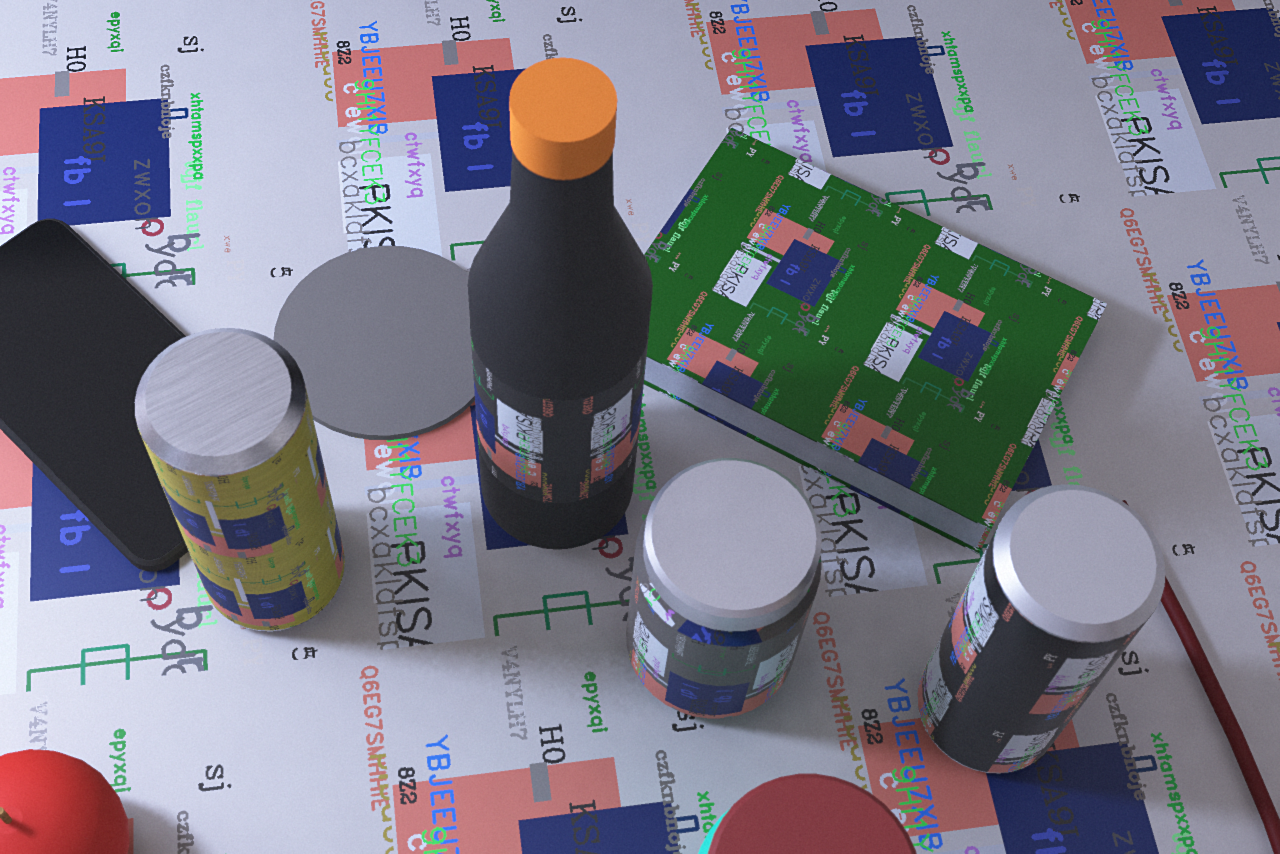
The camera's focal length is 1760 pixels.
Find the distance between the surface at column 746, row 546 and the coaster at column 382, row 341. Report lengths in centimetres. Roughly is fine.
21 cm

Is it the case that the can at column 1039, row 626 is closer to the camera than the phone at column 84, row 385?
yes

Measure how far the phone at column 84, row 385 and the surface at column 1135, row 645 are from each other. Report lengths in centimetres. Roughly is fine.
42 cm

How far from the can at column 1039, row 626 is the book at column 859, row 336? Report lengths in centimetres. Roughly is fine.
20 cm

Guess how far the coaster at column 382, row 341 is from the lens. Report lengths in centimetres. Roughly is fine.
71 cm

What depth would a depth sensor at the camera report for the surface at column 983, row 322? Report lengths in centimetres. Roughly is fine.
71 cm

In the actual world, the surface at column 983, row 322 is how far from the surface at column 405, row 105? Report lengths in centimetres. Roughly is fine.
27 cm

